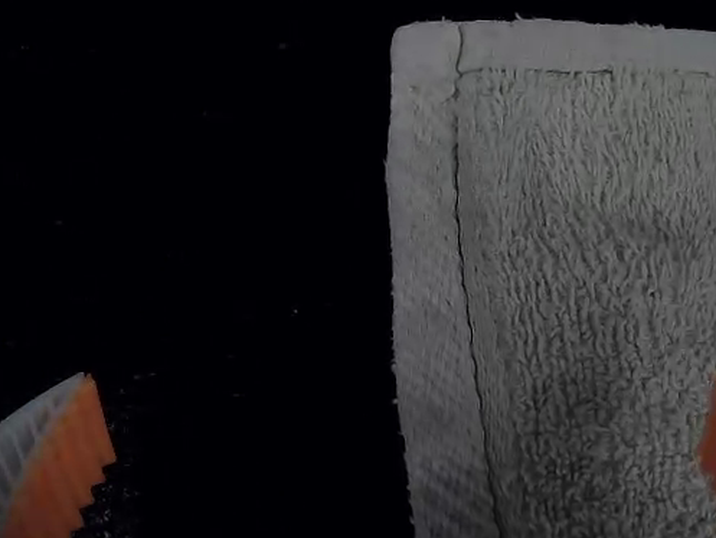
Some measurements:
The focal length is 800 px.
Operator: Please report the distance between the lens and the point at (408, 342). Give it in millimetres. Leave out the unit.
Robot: 132
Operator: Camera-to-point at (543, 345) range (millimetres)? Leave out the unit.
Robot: 131
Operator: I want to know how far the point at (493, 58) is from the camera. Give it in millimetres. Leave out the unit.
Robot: 142
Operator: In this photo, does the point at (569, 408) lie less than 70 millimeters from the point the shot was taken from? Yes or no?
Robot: No.
